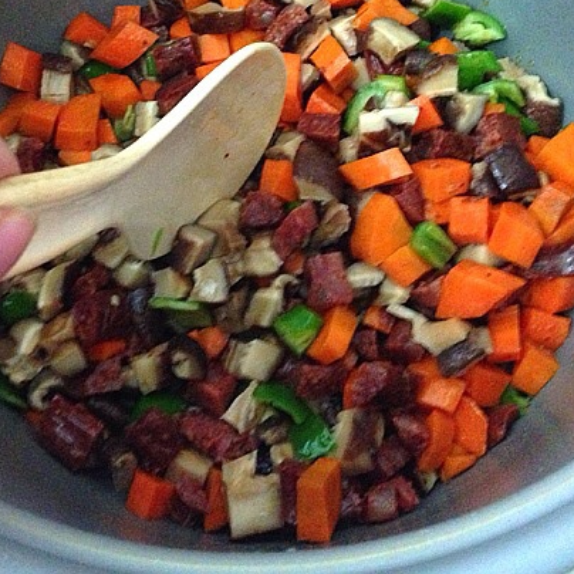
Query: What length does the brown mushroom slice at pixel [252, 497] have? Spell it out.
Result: two centimetres
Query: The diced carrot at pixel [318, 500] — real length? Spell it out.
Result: two centimetres
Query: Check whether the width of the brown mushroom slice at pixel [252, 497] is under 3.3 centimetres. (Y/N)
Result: Y
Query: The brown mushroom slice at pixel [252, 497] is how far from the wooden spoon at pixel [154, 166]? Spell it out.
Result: nine centimetres
